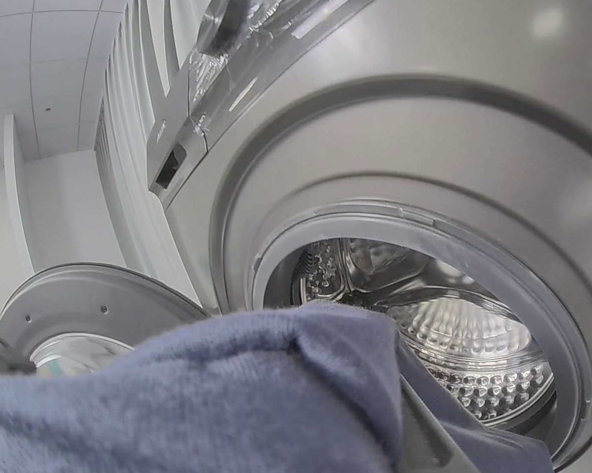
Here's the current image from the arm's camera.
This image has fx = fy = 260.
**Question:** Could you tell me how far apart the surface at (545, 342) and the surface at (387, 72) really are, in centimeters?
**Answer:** Around 16.8 centimeters

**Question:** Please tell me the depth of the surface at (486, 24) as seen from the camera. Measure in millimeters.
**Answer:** Around 70 millimeters

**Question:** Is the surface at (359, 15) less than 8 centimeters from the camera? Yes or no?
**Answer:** No

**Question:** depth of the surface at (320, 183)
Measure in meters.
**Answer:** Around 0.177 meters

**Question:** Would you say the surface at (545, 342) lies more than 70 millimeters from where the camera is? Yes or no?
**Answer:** Yes

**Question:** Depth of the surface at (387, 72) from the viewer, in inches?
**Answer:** Around 4.3 inches

